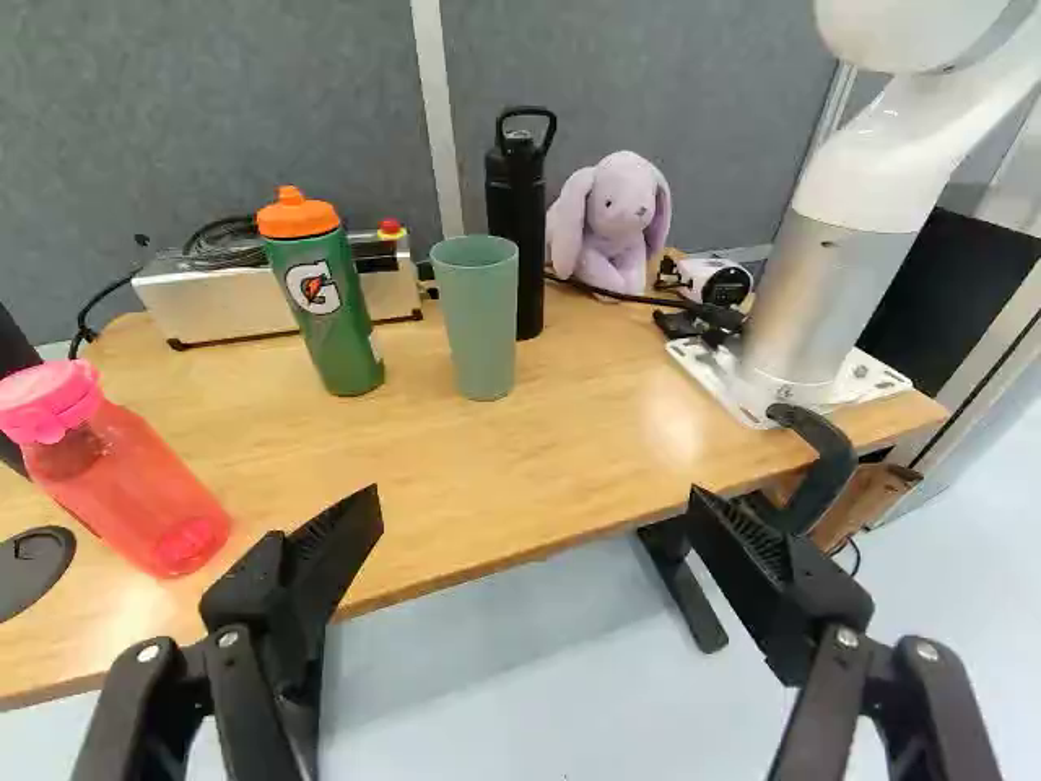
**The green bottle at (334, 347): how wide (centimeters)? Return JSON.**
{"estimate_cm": 7.0}

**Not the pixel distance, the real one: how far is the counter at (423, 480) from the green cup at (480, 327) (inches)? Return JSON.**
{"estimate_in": 6.3}

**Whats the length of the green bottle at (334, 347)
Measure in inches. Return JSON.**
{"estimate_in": 8.6}

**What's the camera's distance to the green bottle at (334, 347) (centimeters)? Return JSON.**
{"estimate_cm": 42.2}

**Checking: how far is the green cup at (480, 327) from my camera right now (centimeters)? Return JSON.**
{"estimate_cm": 39.2}

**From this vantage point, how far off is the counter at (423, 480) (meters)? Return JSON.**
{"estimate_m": 0.375}

